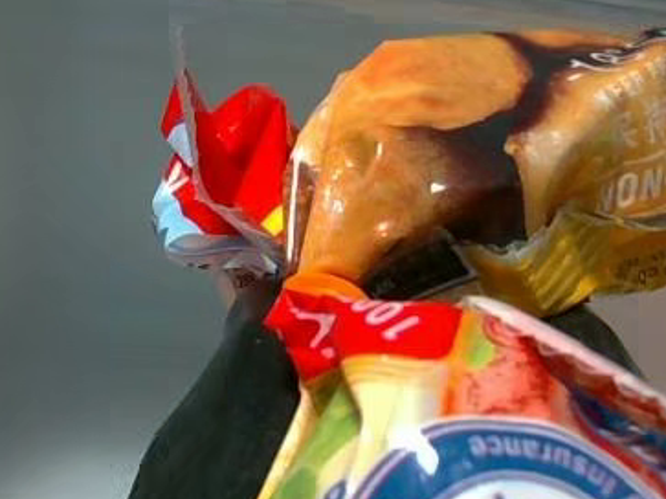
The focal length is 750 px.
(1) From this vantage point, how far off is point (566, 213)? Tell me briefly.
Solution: 2.7 inches from the camera.
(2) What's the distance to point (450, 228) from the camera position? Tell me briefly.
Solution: Its depth is about 2.6 inches.
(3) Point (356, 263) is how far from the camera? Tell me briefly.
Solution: Point (356, 263) sits about 2.6 inches away.
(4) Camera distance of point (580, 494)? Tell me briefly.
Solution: 2.3 inches or so.
